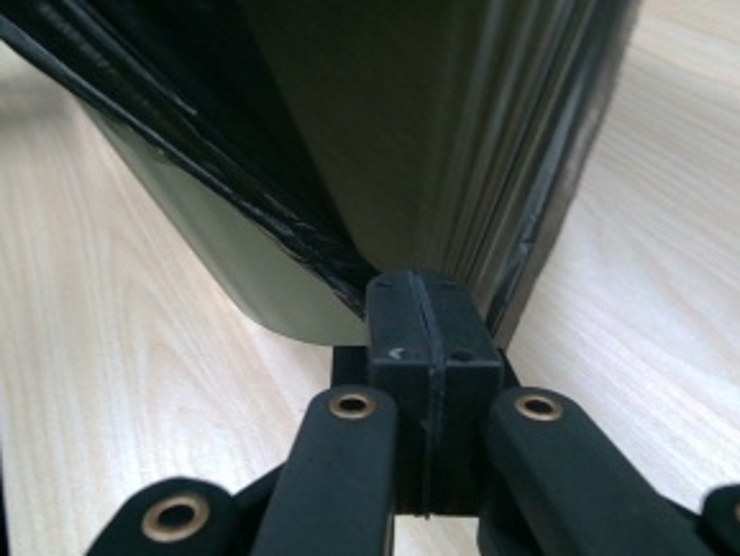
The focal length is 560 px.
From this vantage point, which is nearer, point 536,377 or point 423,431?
point 423,431

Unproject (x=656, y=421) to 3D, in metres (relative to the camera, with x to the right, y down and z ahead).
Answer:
(0.091, 0.046, 0.180)

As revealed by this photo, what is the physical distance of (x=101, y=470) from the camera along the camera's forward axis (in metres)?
0.20

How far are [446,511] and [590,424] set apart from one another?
0.03 m

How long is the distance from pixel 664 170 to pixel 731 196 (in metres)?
0.03

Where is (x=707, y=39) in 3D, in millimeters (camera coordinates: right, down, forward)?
(185, -131, 307)

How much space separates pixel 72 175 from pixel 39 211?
31 mm

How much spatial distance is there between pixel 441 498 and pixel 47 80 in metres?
0.46

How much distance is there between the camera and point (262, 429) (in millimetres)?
200

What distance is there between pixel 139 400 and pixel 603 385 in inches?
6.74

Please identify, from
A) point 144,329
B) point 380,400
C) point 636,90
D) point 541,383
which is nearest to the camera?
point 380,400

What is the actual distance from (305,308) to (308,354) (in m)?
0.03

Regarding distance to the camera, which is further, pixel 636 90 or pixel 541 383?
pixel 636 90

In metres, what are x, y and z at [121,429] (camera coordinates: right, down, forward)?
(-0.094, 0.057, 0.208)

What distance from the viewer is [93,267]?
10.62 inches

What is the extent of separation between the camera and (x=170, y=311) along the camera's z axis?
24.3 cm

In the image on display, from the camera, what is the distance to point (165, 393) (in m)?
0.22

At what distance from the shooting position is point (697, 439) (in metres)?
0.17

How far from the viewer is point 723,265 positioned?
21.3 cm

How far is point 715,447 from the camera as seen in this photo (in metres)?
0.17

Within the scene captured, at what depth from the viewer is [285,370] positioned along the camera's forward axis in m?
0.21

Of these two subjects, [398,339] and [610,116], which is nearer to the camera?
[398,339]

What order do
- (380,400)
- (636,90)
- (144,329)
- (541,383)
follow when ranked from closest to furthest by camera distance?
(380,400) → (541,383) → (144,329) → (636,90)
